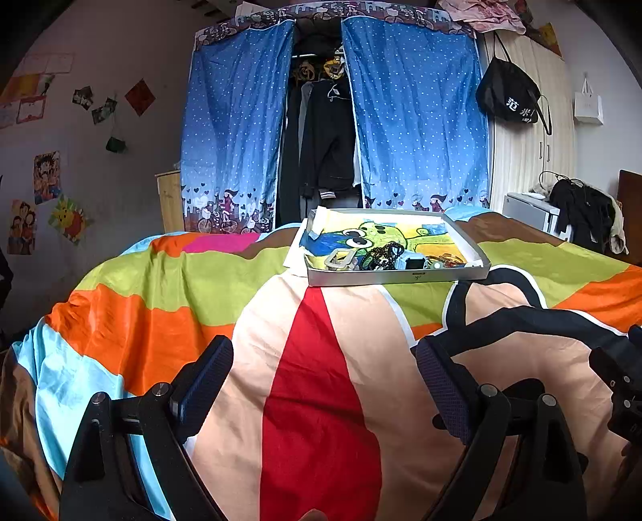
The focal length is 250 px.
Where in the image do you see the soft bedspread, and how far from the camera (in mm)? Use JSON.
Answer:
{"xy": [313, 361], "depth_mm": 328}

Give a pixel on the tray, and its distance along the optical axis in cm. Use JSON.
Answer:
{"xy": [397, 277], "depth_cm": 38.5}

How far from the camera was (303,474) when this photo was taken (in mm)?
167

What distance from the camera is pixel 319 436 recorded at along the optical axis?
203 mm

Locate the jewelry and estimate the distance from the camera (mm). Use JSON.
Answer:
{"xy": [385, 257], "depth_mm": 438}

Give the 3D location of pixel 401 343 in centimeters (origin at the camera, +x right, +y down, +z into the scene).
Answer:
(11.9, 11.1, 34.5)

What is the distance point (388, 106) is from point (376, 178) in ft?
1.21

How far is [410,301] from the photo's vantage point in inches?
14.70

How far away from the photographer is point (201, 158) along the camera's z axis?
3.710ft

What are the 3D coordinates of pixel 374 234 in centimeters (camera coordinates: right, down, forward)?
(11.7, -7.9, 54.0)

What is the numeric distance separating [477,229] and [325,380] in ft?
1.76

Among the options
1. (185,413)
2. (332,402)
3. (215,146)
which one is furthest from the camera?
(215,146)

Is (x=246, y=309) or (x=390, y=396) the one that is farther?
(x=246, y=309)

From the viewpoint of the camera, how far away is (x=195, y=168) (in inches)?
45.17

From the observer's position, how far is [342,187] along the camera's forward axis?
122.2cm

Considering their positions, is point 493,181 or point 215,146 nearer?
point 493,181

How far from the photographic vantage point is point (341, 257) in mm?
469

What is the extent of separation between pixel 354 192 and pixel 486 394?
4.447 ft

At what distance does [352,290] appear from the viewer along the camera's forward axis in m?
0.40

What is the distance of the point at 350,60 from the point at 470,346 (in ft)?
3.92
